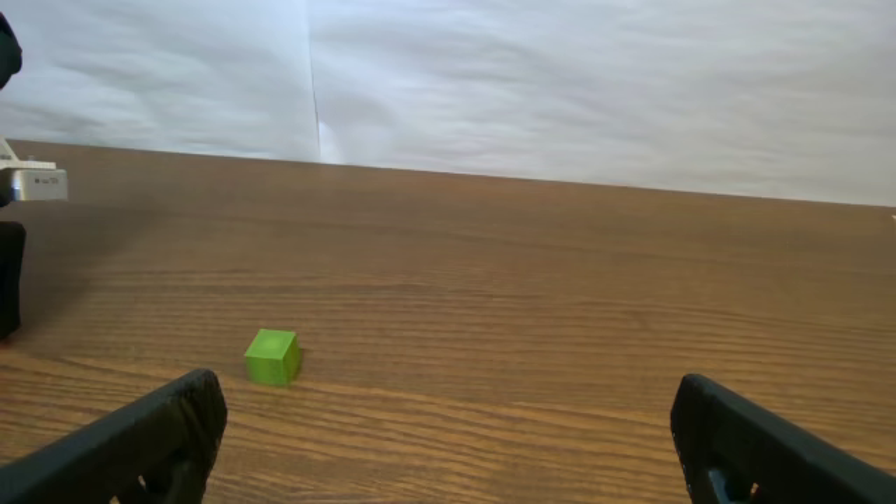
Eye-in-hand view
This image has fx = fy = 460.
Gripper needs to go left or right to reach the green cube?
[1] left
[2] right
[1] left
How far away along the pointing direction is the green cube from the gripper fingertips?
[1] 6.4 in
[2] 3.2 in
[1] 6.4 in
